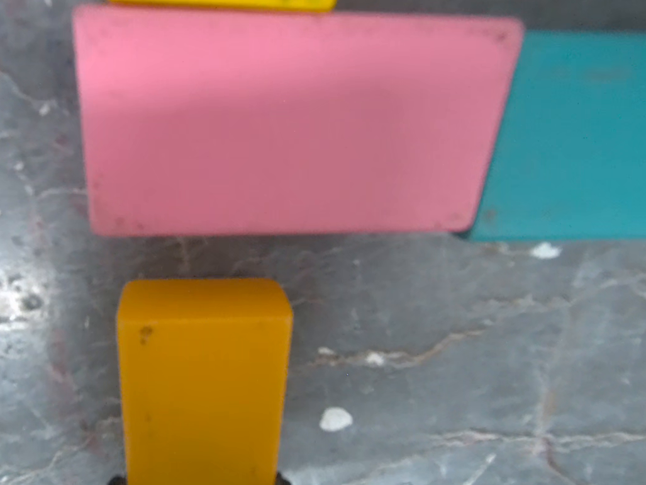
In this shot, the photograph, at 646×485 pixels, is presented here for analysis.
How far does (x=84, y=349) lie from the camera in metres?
0.077

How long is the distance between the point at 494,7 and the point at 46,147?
0.254 feet

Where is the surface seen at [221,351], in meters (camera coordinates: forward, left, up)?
(0.070, 0.017, -0.017)

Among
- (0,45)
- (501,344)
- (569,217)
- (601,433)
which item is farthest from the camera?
(601,433)

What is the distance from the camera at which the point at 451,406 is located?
0.369 feet

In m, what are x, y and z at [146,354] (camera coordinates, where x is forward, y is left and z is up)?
(0.066, 0.029, -0.018)

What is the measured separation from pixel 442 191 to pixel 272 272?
0.107ft

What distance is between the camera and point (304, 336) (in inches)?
3.63

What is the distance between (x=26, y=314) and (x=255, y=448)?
50mm

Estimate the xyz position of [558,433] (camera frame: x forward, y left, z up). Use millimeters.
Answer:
(127, -57, -46)

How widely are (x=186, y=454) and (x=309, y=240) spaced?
0.146ft

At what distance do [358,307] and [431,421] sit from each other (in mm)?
38

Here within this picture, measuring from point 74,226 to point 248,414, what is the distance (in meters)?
0.045

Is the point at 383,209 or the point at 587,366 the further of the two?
the point at 587,366

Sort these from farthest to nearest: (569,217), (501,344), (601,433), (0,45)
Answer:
(601,433) → (501,344) → (569,217) → (0,45)

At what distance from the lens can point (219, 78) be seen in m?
0.055

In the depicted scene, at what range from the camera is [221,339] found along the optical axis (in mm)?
69

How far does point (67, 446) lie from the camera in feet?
0.273

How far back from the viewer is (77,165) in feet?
0.212

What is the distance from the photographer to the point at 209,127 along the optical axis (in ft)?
0.184

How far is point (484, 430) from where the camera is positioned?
0.119 m

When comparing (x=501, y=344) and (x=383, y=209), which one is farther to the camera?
(x=501, y=344)

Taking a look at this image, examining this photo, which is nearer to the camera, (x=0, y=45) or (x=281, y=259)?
(x=0, y=45)
